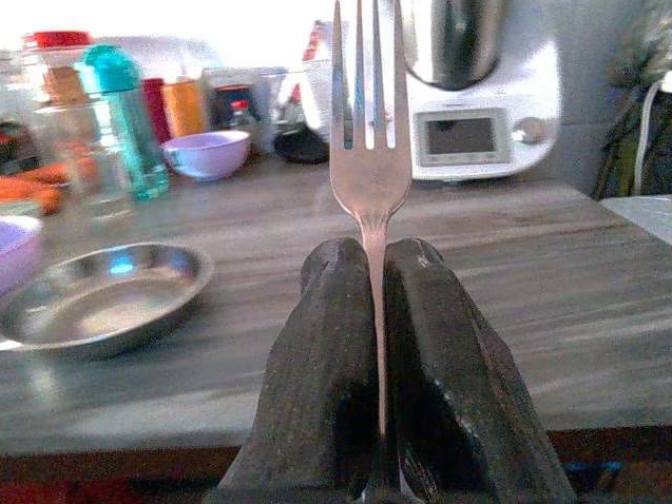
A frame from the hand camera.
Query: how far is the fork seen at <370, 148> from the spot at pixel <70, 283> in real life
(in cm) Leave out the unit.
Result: 34.0
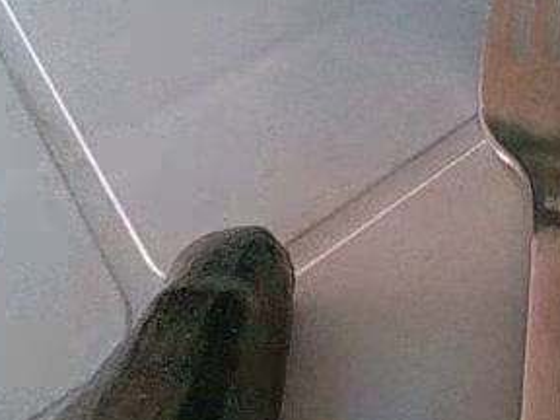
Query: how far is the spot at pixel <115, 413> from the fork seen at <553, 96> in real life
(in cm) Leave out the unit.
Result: 8.8
